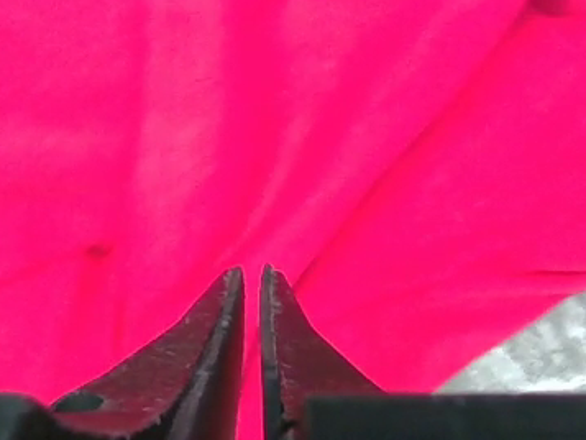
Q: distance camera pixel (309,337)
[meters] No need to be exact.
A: about 0.10 meters
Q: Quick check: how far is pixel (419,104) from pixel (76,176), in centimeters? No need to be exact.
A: about 13 centimeters
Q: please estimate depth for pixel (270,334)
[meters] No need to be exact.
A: about 0.10 meters
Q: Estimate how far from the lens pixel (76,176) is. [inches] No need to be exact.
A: about 9 inches
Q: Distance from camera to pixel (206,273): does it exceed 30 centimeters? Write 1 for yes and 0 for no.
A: 0
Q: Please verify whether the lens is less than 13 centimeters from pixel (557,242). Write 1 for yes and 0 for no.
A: 0
